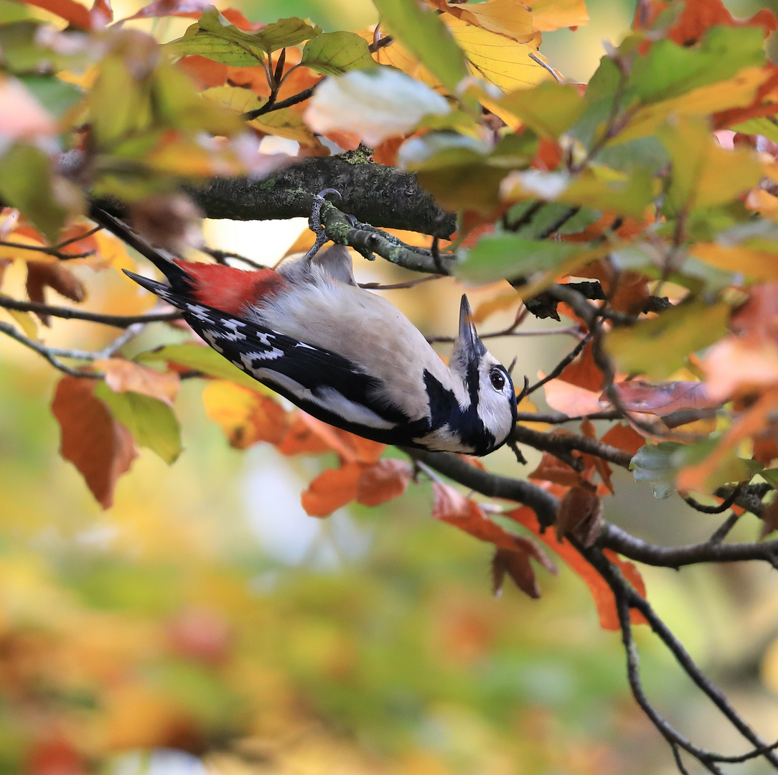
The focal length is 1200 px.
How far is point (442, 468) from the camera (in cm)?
60.9
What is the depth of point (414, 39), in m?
0.360
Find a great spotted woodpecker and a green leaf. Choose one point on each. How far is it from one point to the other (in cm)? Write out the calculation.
Great spotted woodpecker: at (344, 351), depth ≈ 60.6 cm
Green leaf: at (237, 39), depth ≈ 46.2 cm
Gap across the image ≈ 12.1 cm
Depth gap = 60.6 - 46.2 = 14.4 cm
Total distance = sqrt(gap across the image^2 + depth gap^2) = sqrt(12.1^2 + 14.4^2) = 18.8 cm
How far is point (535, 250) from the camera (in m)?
0.347
